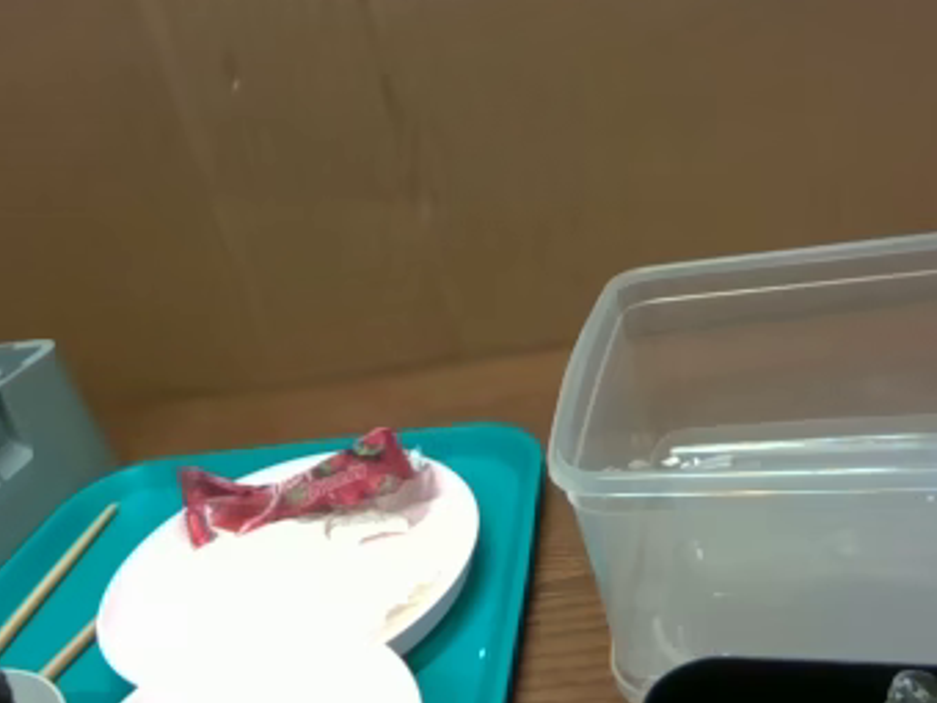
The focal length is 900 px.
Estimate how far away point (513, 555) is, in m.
0.419
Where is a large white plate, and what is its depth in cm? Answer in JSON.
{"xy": [260, 591], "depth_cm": 43.8}
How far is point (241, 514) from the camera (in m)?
0.468
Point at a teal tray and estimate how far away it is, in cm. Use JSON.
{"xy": [461, 660], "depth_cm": 36.7}
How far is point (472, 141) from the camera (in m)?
0.570
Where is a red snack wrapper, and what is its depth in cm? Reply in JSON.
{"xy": [227, 505], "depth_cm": 47.1}
